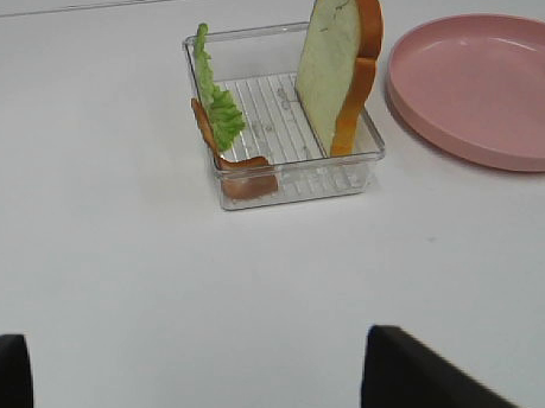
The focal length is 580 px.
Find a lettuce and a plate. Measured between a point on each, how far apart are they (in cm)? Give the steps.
Lettuce: at (225, 118), depth ~ 53.0 cm
Plate: at (481, 83), depth ~ 56.5 cm
Difference across the image ~ 25.0 cm
Depth difference = 56.5 - 53.0 = 3.5 cm
Distance = sqrt(difference across the image**2 + depth difference**2) = sqrt(25.0**2 + 3.5**2) = 25.2 cm
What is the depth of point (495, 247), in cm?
44.4
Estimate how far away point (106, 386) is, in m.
0.379
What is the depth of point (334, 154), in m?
0.492
